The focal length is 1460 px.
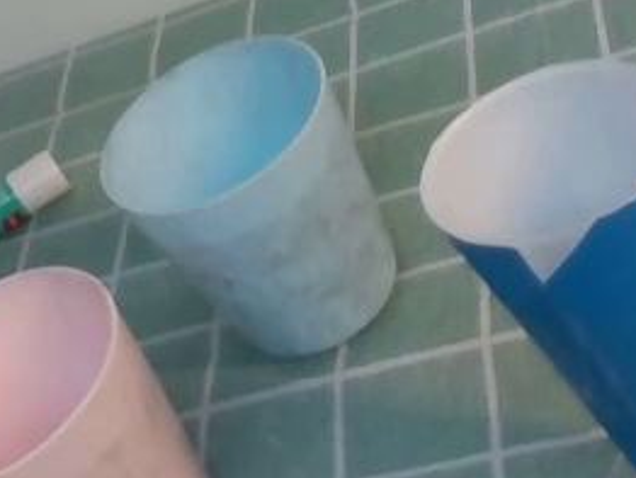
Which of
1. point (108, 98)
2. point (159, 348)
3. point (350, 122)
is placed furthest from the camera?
point (108, 98)

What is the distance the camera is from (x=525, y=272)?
12.44 inches

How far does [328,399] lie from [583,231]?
195 mm

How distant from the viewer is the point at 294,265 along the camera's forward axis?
0.462 metres

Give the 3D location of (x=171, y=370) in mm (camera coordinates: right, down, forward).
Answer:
(-52, 47, 525)

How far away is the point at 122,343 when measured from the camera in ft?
1.362

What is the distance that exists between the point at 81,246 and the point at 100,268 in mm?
21

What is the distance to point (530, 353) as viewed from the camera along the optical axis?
0.463 metres

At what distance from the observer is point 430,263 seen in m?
0.509

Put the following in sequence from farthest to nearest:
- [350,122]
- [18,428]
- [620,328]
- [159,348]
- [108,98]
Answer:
[108,98] > [350,122] > [159,348] > [18,428] > [620,328]

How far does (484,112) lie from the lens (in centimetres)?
34.5

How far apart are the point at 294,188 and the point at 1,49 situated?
0.328 meters

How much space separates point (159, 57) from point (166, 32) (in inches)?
0.74

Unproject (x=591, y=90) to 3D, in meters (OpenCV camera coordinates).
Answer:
(0.061, -0.034, 0.340)

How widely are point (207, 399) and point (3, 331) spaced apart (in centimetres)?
7.9

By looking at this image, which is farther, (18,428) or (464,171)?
(18,428)

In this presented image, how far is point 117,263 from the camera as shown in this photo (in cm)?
58.4

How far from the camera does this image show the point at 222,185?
50.8 cm

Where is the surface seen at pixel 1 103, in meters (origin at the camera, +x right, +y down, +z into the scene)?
(-0.156, -0.067, 0.711)

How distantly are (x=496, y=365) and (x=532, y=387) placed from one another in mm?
16

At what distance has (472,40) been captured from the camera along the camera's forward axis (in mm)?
587

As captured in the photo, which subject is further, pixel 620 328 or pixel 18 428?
pixel 18 428
